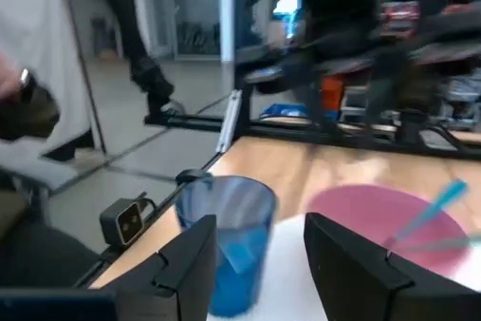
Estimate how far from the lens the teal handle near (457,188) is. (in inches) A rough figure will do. 13 inches
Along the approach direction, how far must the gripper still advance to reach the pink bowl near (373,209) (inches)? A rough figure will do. 9 inches
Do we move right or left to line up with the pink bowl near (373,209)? right
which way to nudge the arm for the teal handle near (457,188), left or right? right
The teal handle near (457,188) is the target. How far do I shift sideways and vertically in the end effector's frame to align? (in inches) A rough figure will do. right by 9 inches, down by 3 inches
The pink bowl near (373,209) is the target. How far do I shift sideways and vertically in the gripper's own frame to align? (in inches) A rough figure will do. right by 6 inches, down by 4 inches
